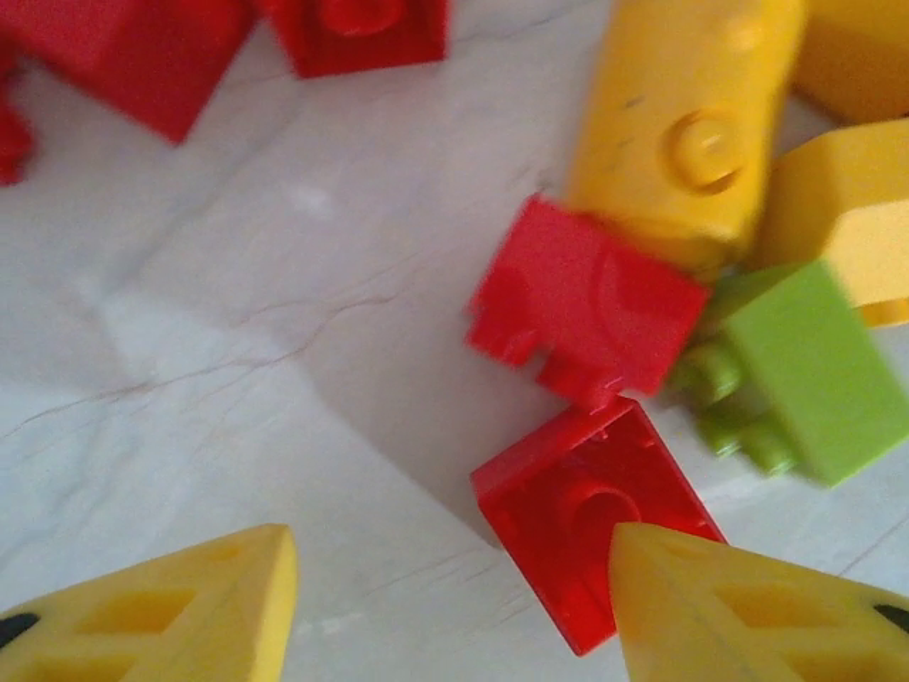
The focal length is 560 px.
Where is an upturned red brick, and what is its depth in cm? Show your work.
Position in the image: (581, 512)
Edge pixels: (520, 569), (677, 465)
Apparent span = √((677 - 520)² + (569 - 465)²) = 188 px
True span ≈ 3.2 cm
Distance = focal length · true span / apparent span = 560 · 3.2 / 188 = 9.5 cm
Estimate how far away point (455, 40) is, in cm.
11.5
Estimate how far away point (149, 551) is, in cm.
11.2
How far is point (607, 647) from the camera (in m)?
0.116
